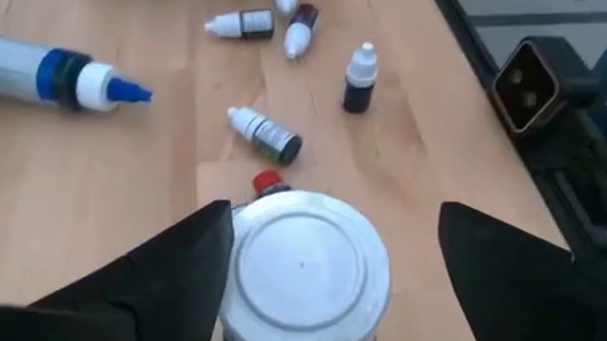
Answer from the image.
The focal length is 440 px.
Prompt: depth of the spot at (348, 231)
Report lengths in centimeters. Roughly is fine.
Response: About 12cm.

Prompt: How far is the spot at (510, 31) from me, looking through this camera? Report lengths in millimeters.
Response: I'd estimate 1662mm.

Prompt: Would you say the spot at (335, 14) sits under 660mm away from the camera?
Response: yes

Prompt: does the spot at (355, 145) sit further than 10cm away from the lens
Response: yes

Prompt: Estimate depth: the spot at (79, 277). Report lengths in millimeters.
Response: 212mm, roughly.

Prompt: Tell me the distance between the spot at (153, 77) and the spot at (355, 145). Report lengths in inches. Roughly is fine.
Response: I'd say 6in.

